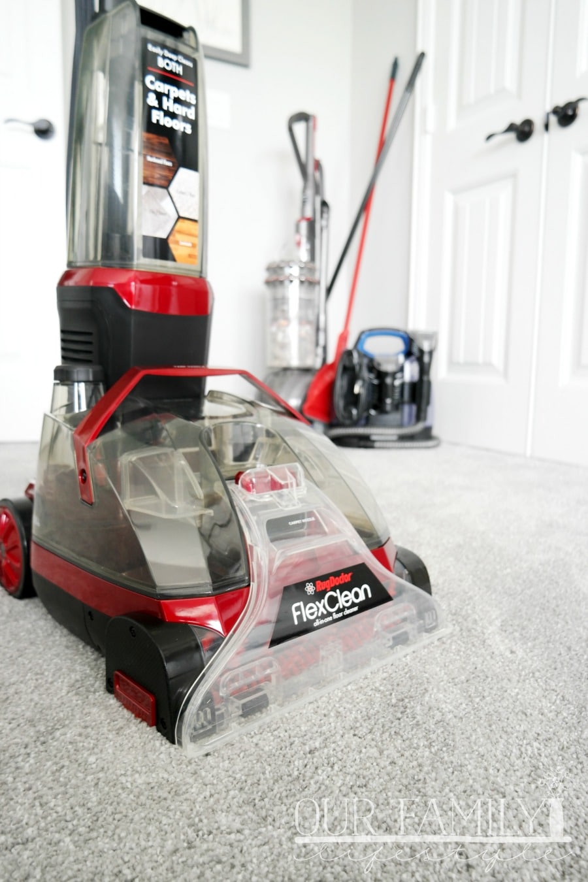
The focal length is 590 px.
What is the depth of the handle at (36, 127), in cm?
174.3
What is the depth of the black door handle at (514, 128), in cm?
162.9
